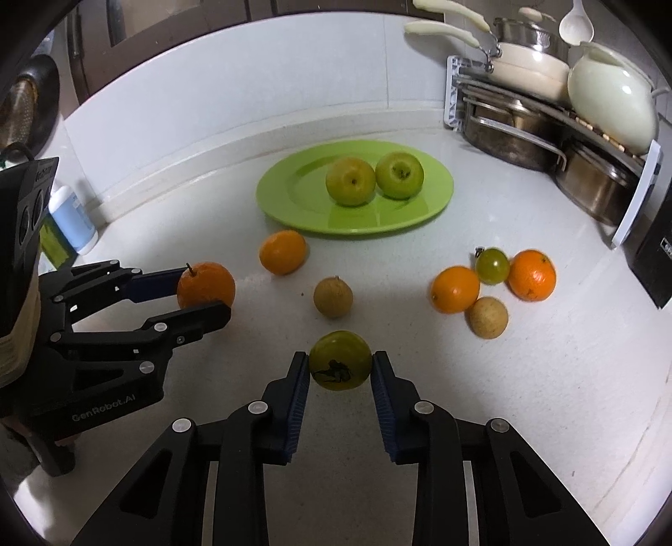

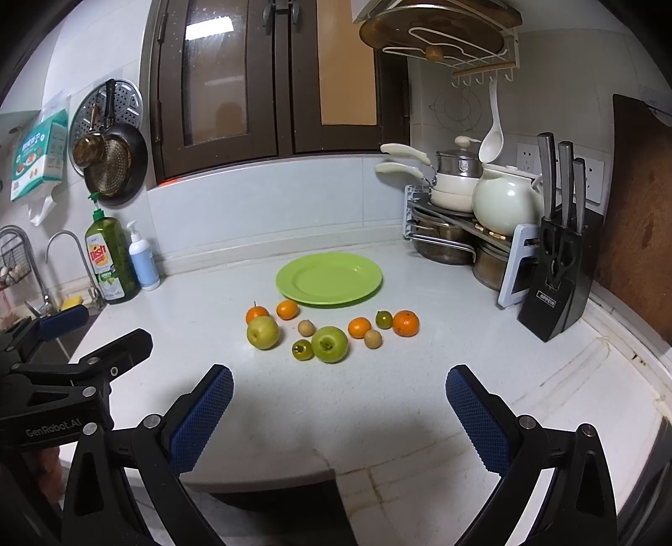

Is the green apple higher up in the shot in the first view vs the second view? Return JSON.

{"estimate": "yes"}

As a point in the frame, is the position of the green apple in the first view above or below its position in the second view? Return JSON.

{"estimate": "above"}

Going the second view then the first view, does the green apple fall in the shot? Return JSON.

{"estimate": "no"}

